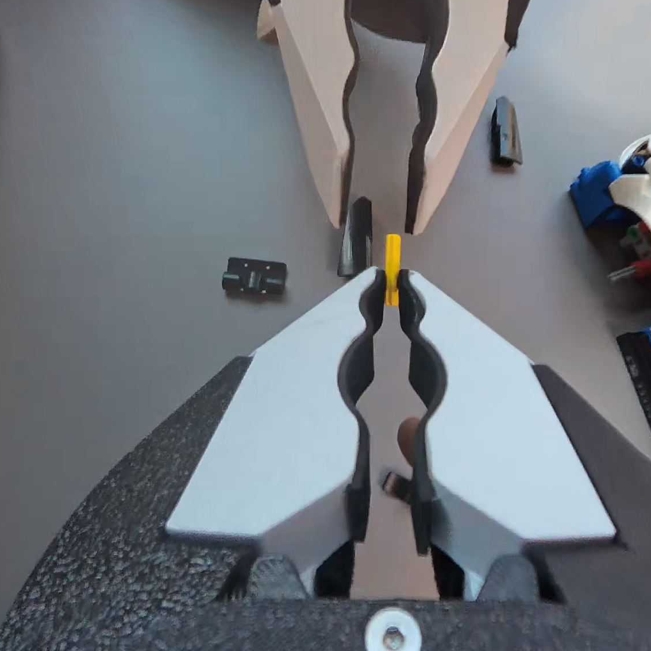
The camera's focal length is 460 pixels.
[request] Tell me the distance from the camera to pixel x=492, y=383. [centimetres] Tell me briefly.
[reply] Pixel x=492, y=383 appears at a camera distance of 8.6 cm.
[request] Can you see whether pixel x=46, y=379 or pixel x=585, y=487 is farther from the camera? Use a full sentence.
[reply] Between pixel x=46, y=379 and pixel x=585, y=487, the object deeper in the scene is pixel x=46, y=379.
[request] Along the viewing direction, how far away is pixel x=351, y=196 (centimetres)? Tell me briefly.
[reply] The image puts pixel x=351, y=196 at a depth of 21.6 cm.
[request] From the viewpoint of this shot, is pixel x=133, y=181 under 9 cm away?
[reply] No.
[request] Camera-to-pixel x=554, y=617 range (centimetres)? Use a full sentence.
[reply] Seen from the camera, pixel x=554, y=617 lies at a depth of 4.9 cm.
